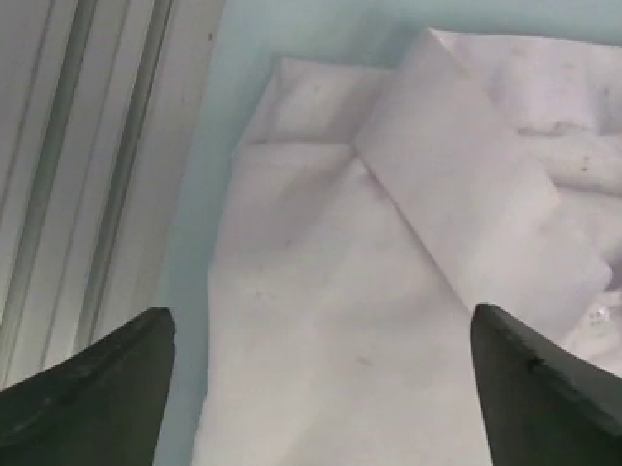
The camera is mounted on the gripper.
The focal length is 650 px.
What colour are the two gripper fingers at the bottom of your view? Black
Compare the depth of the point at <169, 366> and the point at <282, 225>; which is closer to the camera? The point at <169, 366>.
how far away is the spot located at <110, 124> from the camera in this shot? 245 millimeters.
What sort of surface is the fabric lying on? A smooth, pale blue-green surface
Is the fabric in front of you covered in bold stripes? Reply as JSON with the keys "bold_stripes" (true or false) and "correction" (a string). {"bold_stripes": false, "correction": "The fabric is plain, with no bold stripes."}
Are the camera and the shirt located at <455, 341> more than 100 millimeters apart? Yes.
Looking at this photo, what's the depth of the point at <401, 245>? 246 millimeters.
